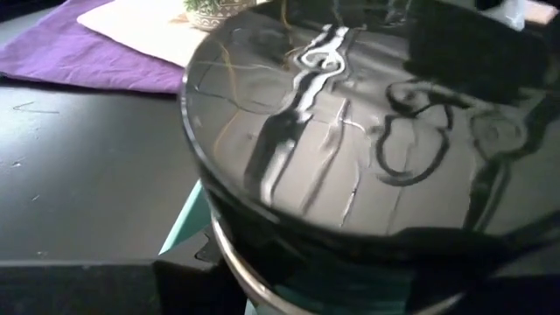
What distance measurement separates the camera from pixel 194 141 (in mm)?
62

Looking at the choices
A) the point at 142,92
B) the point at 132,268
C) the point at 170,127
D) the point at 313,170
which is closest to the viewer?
the point at 132,268

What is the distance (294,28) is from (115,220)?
17.2cm

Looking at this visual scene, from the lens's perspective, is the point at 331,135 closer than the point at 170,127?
Yes

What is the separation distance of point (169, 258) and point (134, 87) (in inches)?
10.33

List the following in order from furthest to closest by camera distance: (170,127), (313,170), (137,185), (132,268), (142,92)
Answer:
(142,92)
(170,127)
(137,185)
(313,170)
(132,268)

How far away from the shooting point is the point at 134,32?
33.5cm

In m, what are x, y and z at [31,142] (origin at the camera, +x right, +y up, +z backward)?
(-0.199, 0.015, -0.222)

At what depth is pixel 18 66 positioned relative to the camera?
0.891ft

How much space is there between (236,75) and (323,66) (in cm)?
2.5

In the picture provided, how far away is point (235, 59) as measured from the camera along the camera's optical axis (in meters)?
0.081

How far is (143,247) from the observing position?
17.8 centimetres

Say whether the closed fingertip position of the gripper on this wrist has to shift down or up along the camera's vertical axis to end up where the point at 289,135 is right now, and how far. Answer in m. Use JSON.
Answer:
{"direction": "up", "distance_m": 0.025}

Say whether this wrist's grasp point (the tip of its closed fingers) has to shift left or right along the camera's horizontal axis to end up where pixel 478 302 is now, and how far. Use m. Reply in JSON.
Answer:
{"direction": "right", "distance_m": 0.025}

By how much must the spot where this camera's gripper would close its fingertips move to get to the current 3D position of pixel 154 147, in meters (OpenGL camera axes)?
(-0.116, 0.030, -0.123)

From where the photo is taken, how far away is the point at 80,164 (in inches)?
8.39

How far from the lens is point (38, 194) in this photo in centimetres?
19.4

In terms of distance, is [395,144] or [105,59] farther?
[105,59]

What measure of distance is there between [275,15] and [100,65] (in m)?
0.276

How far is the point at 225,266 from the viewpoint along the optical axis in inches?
2.56

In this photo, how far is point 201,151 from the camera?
60mm

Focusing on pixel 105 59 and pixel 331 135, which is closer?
pixel 331 135

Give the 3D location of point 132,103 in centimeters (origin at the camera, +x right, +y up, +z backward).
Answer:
(-14.1, 5.4, -26.5)

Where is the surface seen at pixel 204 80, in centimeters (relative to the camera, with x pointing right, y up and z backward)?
(-2.1, 2.1, -7.4)

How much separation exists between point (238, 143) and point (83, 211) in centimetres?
18.2

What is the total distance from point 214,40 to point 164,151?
0.166 m

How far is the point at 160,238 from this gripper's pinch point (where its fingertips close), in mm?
120
